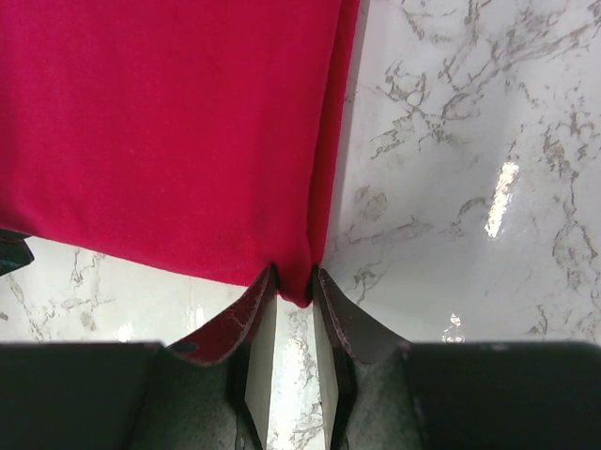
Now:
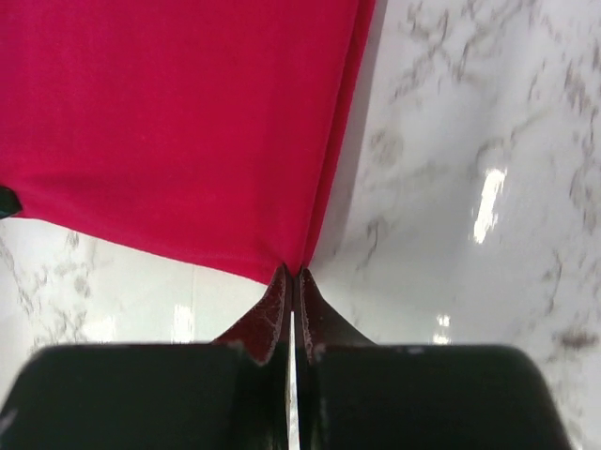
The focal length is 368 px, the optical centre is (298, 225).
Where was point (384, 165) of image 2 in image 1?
[366, 217]
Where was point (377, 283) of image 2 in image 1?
hidden
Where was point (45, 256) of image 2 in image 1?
[52, 291]
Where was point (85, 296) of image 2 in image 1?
[92, 329]
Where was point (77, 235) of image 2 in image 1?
[80, 273]
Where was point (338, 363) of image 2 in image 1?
on the gripper
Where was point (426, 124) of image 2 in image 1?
[405, 180]
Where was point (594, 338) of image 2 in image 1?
hidden
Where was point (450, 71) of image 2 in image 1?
[425, 131]
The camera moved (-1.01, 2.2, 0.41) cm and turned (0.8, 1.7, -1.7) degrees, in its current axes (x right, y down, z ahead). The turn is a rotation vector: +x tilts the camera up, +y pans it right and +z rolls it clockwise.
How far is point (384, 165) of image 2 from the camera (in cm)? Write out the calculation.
Same point in image 1: (366, 217)
Lens distortion: small
Without the rotation = (366, 217) rotated by (-0.8, -1.7, 1.7) degrees = (355, 224)
Disparity in y = 224 − 165 = 59 px
Pixels from centre = 224 − 225 = -1 px
Depth = (focal length × move down − pixels from centre × move ahead) ÷ disparity = (368 × 2.2 − (-1) × 0.41) ÷ 59 = (809.6 − (-0.41)) ÷ 59 = 810.01 ÷ 59 = 13.7 cm
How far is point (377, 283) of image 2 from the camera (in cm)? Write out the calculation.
Same point in image 1: hidden, so can't triangulate
Estimated depth ≈ 15.0 cm
